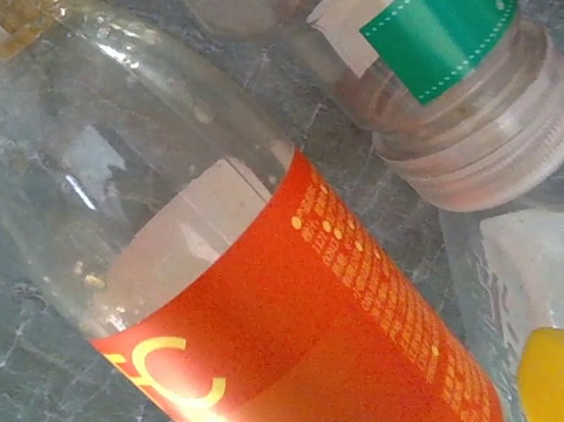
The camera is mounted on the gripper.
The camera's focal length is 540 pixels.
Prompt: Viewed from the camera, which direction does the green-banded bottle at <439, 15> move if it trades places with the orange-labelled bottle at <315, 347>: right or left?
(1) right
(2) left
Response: 2

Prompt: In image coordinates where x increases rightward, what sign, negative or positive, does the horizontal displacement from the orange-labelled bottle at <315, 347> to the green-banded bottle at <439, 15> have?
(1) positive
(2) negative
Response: 1

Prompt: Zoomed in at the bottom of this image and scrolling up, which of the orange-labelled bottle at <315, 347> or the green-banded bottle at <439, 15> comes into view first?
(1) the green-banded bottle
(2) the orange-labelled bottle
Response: 2

